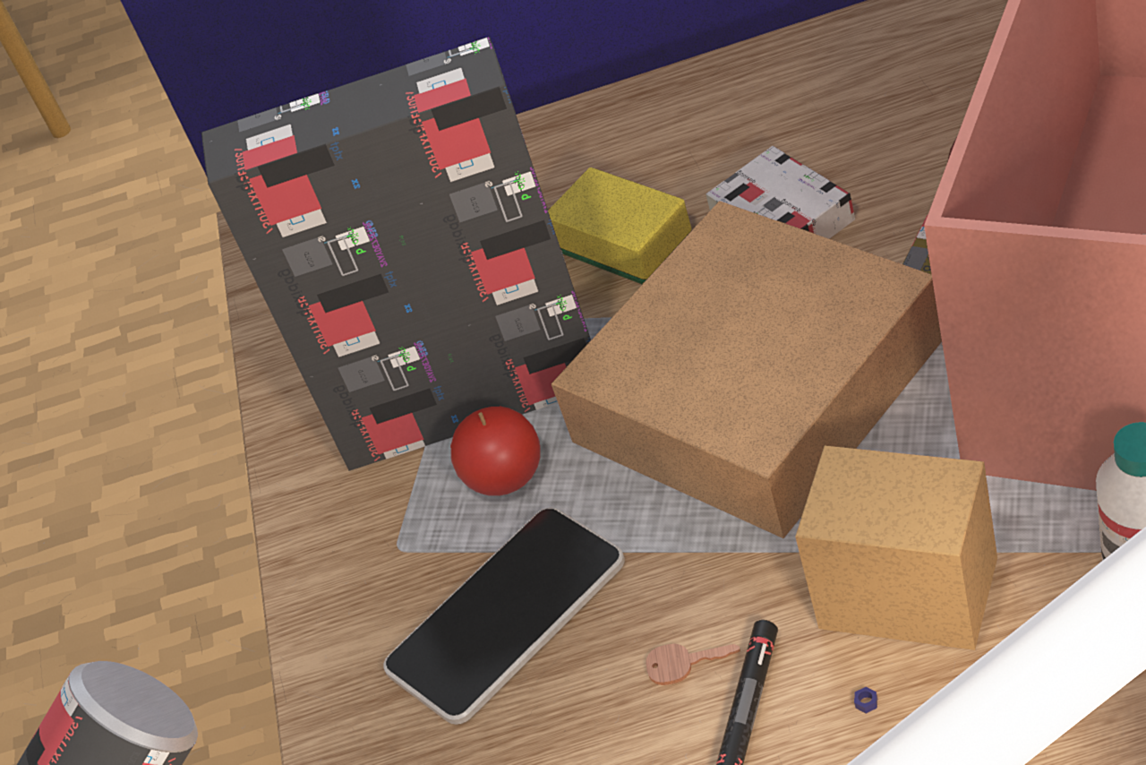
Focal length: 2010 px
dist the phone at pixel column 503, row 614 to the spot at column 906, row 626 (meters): 0.26
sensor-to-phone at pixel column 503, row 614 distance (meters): 1.30
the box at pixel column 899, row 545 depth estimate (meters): 1.15
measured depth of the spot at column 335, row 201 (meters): 1.26
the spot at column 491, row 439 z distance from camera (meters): 1.34
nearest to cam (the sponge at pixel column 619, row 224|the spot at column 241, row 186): spot at column 241, row 186
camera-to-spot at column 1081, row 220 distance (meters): 1.42
